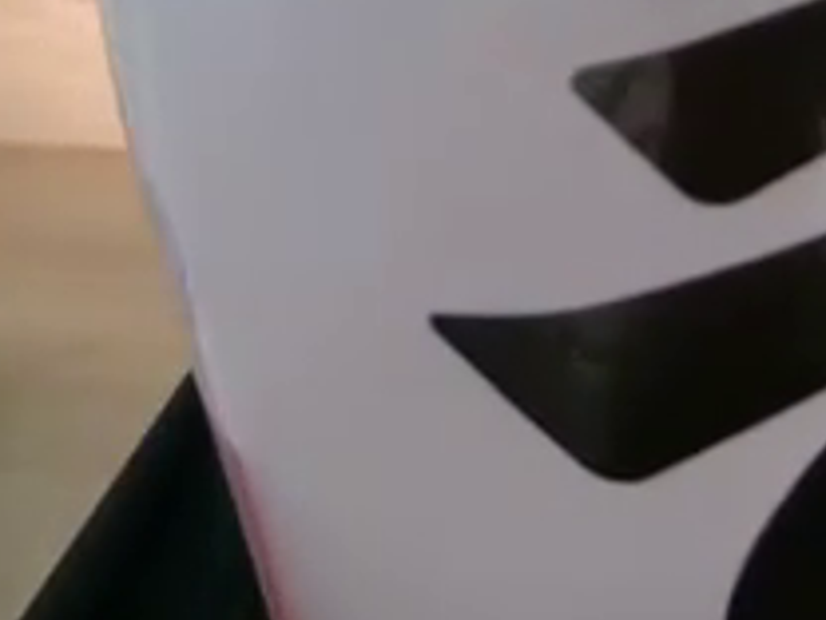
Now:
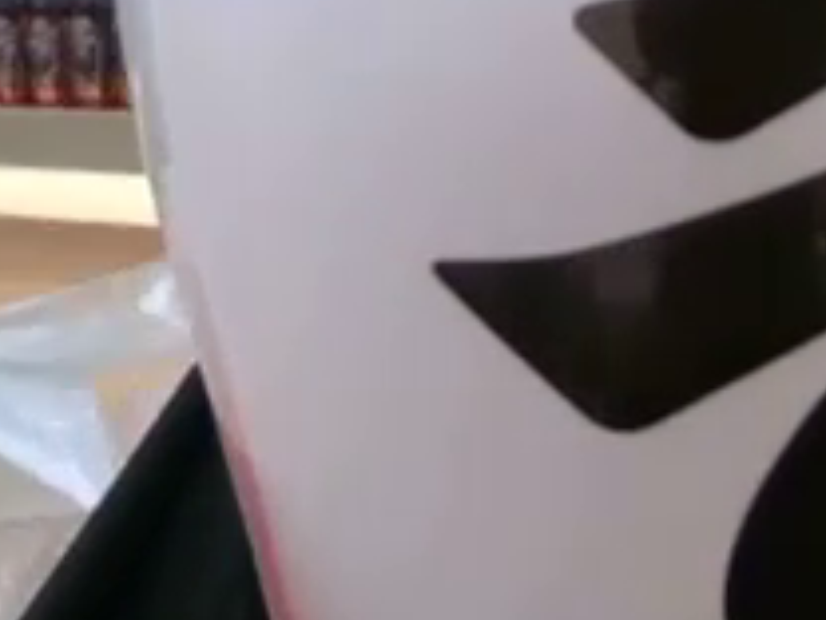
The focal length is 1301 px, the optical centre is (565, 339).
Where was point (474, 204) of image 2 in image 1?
moved
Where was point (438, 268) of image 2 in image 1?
moved
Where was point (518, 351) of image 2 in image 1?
moved
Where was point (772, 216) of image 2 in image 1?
moved
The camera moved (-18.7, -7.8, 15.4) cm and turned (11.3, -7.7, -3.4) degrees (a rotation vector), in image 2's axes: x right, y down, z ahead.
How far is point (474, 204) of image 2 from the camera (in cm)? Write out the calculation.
Match in image 1: it moved, so can't triangulate
Depth by eye ≈ 6.0 cm
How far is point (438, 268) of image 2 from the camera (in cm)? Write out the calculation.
Match in image 1: it moved, so can't triangulate
Depth by eye ≈ 6.2 cm
